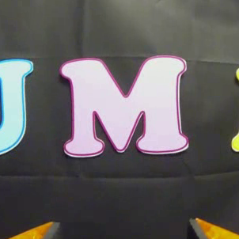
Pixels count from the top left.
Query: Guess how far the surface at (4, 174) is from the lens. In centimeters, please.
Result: 67.5 cm
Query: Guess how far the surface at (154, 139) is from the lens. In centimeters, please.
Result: 69.4 cm
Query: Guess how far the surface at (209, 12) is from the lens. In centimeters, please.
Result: 68.7 cm
